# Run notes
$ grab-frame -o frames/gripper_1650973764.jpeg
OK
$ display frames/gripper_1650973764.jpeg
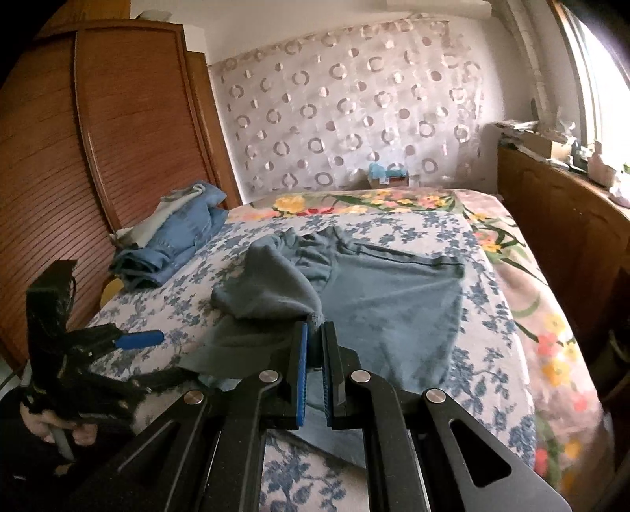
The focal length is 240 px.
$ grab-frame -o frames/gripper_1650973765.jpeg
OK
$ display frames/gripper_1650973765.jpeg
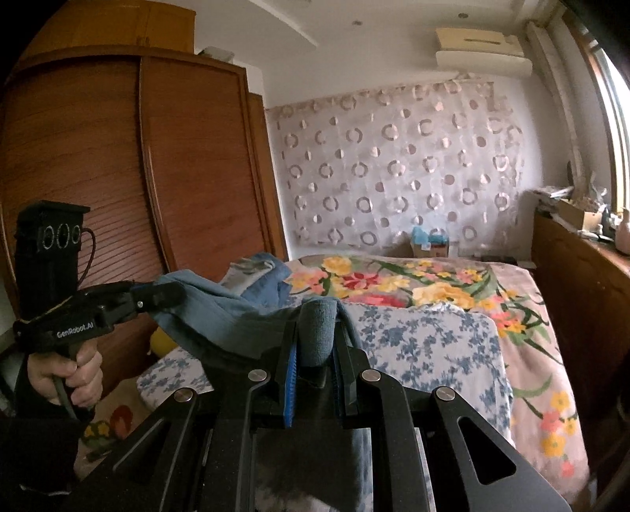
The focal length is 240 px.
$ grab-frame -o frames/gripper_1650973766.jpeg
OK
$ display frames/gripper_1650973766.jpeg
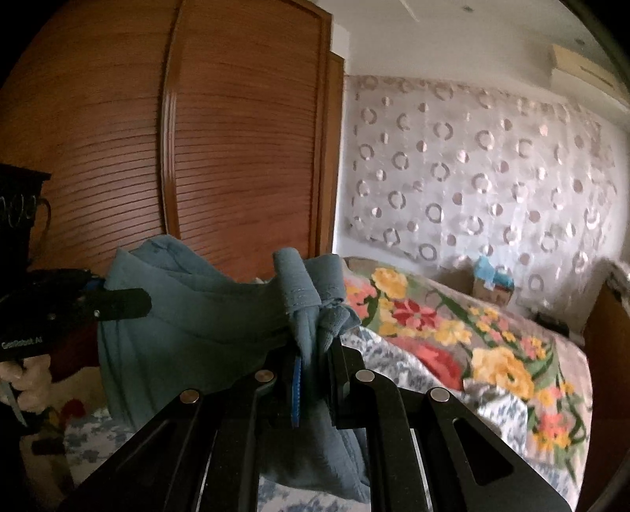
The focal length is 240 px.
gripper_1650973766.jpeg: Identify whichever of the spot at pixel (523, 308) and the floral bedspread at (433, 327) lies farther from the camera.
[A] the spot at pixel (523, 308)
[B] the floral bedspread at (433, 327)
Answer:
[A] the spot at pixel (523, 308)
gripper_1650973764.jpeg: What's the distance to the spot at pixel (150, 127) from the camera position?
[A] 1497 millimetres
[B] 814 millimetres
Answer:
[B] 814 millimetres
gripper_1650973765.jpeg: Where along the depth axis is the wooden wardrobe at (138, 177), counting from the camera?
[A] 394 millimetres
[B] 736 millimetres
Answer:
[B] 736 millimetres
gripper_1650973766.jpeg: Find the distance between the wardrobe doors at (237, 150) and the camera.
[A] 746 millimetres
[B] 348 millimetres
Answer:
[A] 746 millimetres
